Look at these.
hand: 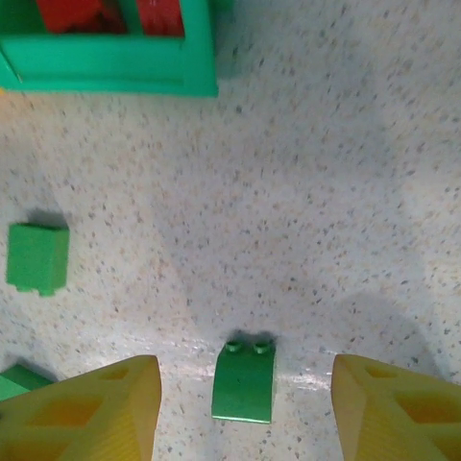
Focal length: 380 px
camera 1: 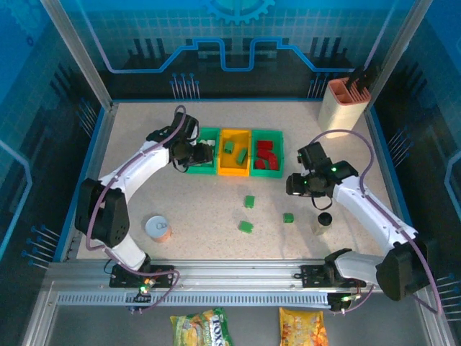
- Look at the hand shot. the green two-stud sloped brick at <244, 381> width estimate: 3.1 cm.
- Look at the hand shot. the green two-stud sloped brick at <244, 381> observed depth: 19.9 cm.
